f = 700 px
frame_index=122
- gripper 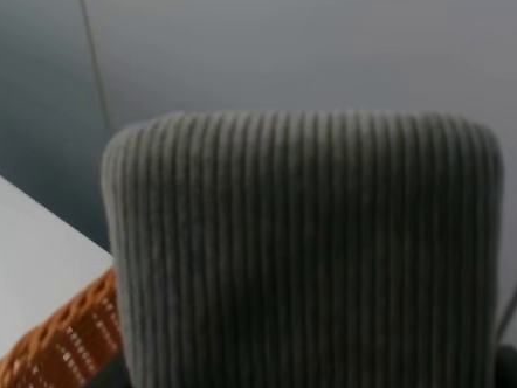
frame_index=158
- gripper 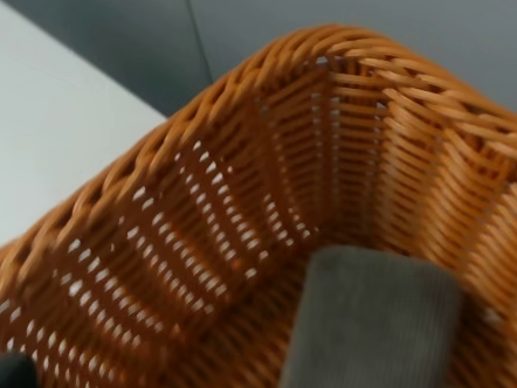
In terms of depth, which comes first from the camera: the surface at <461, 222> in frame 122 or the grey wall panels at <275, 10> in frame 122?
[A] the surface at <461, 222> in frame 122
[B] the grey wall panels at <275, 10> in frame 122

A

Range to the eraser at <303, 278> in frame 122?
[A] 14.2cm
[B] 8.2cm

B

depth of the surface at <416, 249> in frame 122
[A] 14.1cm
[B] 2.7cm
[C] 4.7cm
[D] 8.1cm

D

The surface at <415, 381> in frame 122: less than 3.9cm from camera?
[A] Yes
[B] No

B

